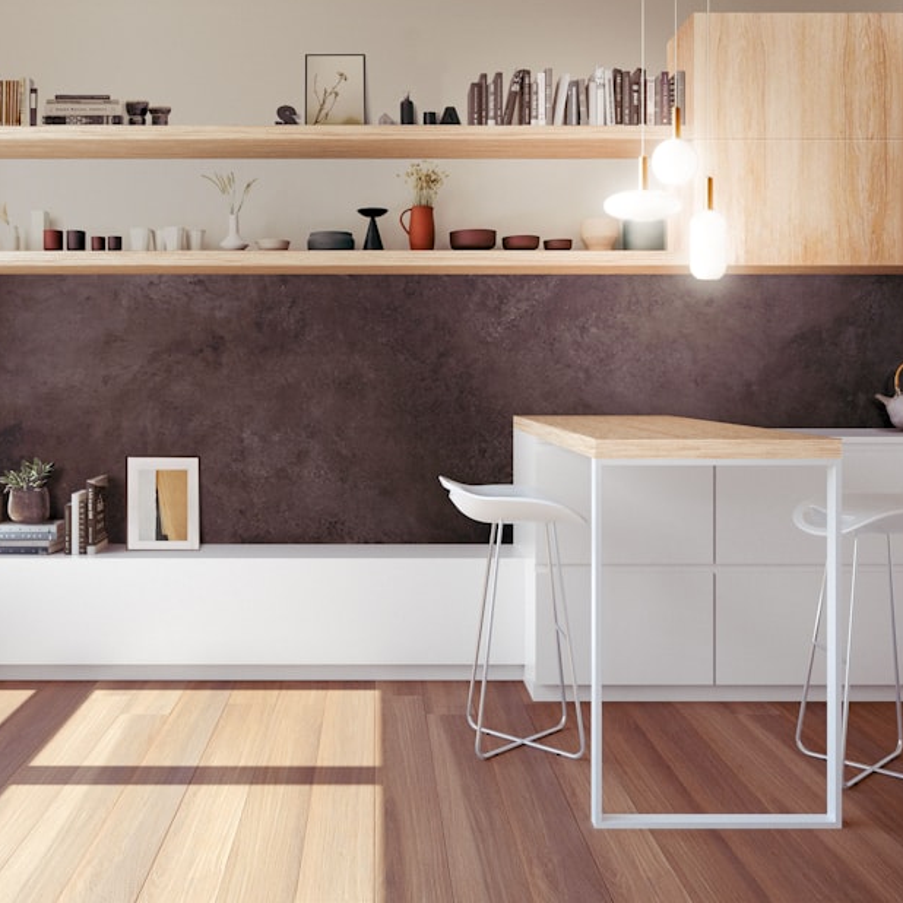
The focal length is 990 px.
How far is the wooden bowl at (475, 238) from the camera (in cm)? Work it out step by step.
Edge pixels: (449, 239), (497, 239)
Real size ≈ 18.8 cm
Size in pixels = 497 − 449 = 48 px
Depth = focal length × real size ÷ size in pixels = 990 × 18.8 ÷ 48 = 387.8 cm
